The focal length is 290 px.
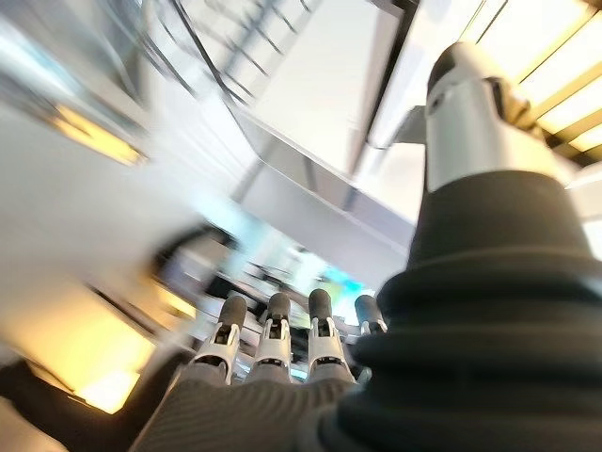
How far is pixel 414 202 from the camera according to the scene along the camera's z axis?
1.16m
